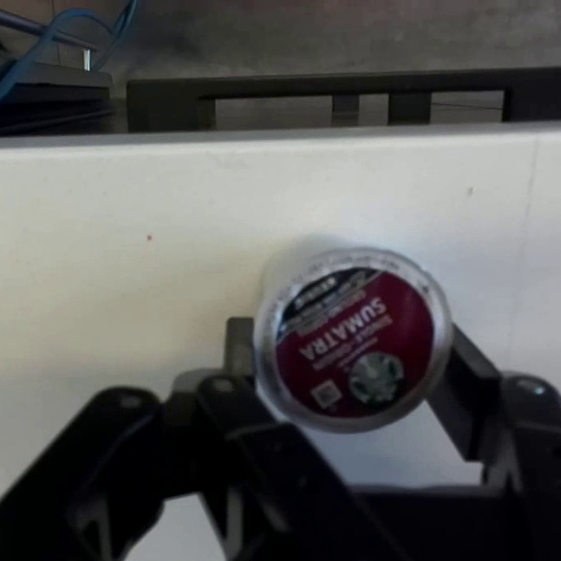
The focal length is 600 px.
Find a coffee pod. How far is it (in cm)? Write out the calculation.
Pixel: (354, 342)
Endpoints: (254, 340), (452, 340)
Span in the image = 452 − 254 = 198 px
Actual span ≈ 4.9 cm
Depth = focal length × actual span / span in the image = 600 × 4.9 / 198 = 14.8 cm
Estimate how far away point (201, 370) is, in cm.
19.8
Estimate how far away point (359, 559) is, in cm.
7.2
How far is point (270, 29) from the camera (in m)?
0.93
